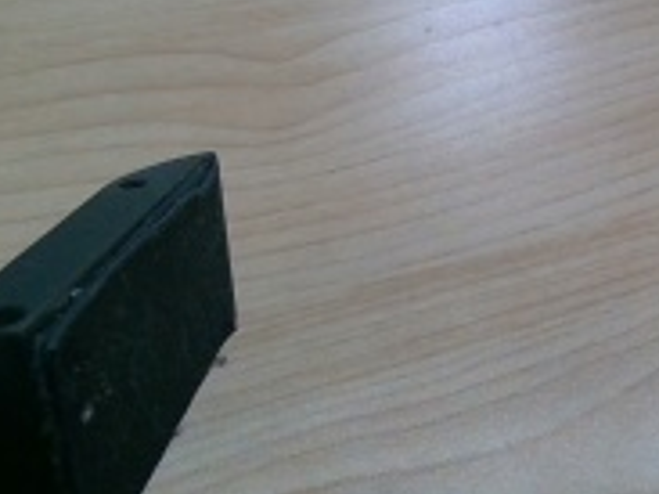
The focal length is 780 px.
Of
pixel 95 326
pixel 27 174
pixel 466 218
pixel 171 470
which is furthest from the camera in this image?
pixel 27 174

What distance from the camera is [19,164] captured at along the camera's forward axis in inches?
7.17

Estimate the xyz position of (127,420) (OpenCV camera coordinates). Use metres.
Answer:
(-0.019, 0.017, 0.083)

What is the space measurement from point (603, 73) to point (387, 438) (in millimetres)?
105

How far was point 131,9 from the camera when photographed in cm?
21.6

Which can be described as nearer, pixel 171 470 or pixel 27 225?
pixel 171 470

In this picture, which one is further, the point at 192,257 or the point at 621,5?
the point at 621,5

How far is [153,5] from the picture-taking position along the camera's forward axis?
21.7 cm

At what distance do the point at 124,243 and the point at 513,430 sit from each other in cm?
7.4

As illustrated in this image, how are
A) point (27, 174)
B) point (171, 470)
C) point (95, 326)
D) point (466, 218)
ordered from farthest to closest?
point (27, 174) → point (466, 218) → point (171, 470) → point (95, 326)

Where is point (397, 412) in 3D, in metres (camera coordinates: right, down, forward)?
(0.012, 0.027, 0.133)

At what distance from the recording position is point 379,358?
0.140m

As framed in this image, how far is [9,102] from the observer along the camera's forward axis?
19.6cm

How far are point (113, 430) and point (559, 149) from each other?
11.7cm

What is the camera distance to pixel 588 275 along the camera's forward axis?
144 millimetres

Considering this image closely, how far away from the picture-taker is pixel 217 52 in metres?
0.201

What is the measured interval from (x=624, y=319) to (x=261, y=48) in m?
0.114

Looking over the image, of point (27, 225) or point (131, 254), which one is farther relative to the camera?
point (27, 225)

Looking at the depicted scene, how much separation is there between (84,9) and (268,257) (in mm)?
104

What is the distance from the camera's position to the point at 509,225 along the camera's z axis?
0.507 feet

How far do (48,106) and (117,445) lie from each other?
13.1cm

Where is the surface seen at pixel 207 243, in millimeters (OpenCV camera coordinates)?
(-14, -1, 99)

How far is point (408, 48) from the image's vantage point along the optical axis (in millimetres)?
195
